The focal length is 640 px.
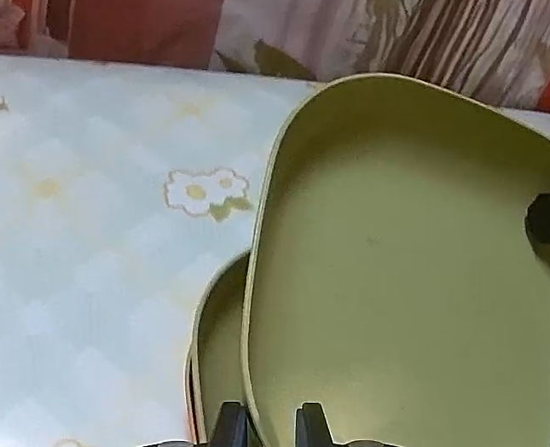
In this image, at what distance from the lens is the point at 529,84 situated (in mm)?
509

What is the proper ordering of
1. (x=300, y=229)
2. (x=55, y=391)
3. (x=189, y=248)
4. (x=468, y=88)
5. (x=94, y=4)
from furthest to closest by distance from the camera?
1. (x=468, y=88)
2. (x=94, y=4)
3. (x=189, y=248)
4. (x=55, y=391)
5. (x=300, y=229)

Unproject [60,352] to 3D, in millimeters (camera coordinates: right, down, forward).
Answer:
(-86, 51, 241)

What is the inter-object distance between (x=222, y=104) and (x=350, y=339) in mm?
230

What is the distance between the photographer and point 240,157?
35.0 centimetres

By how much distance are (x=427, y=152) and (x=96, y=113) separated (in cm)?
20.7

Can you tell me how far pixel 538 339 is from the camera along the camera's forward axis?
206 millimetres

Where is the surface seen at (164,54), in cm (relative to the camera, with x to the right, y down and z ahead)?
(-8.5, -13.2, 47.9)

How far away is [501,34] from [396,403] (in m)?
0.389

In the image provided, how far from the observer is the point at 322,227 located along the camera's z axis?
19.7cm

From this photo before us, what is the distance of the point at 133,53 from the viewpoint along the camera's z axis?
47.5 centimetres

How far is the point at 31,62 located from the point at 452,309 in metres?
0.309

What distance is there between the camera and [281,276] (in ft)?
0.610

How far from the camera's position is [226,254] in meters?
0.299

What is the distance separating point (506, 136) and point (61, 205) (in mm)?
202

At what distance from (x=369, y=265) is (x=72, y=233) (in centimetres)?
15.1

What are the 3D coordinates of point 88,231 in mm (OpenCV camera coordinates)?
(-86, 3, 288)

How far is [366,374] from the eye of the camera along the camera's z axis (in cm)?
18.4

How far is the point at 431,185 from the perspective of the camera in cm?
21.4

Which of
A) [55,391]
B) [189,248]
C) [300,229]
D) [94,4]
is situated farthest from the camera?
[94,4]

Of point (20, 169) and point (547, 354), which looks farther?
point (20, 169)

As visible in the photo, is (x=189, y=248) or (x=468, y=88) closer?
(x=189, y=248)
